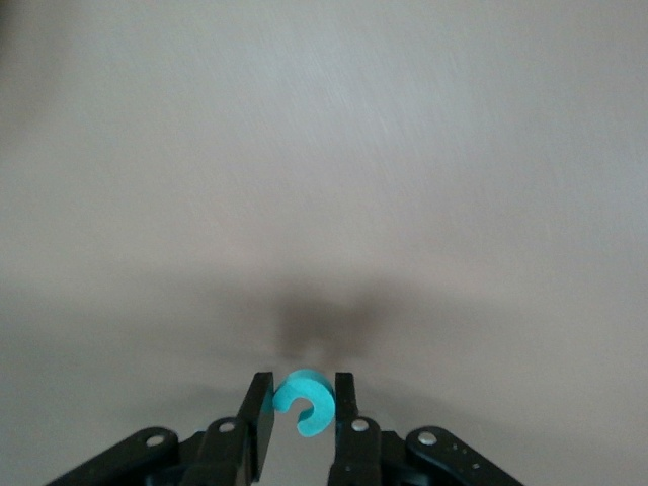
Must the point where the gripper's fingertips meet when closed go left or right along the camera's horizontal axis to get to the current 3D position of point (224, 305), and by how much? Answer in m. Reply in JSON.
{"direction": "left", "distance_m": 0.034}

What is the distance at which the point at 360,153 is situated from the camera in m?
0.161

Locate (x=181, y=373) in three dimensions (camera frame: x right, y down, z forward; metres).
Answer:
(-0.064, 0.056, 0.173)

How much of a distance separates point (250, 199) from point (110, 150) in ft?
0.204

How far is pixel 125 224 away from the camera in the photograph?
0.545 feet

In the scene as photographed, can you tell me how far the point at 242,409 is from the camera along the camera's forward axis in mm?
131

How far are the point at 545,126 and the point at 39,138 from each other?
8.24 inches

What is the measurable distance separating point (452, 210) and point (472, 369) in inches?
2.74

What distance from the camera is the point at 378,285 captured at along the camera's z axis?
0.166 m

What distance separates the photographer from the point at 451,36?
15.5 centimetres

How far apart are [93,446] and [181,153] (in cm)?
13.9

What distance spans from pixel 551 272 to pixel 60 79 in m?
0.220

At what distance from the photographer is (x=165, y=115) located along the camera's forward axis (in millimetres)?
161

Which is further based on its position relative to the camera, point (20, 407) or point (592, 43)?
point (20, 407)

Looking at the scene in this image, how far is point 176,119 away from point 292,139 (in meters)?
0.048

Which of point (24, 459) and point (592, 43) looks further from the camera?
point (24, 459)

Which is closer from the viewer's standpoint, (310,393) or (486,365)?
(310,393)

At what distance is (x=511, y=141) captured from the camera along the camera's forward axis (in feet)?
0.523

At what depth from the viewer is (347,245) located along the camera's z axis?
0.165 meters

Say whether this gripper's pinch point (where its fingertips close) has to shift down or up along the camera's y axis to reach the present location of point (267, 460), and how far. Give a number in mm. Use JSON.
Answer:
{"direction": "down", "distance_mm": 34}

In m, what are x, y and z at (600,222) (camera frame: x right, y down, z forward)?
(0.114, -0.010, 0.162)

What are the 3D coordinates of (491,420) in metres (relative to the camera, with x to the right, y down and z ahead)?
(0.073, 0.077, 0.172)

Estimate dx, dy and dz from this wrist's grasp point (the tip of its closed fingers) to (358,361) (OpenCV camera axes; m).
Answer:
(0.024, -0.012, 0.006)

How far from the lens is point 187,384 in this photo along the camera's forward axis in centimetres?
17.3

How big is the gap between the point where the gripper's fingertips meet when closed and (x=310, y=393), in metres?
0.018
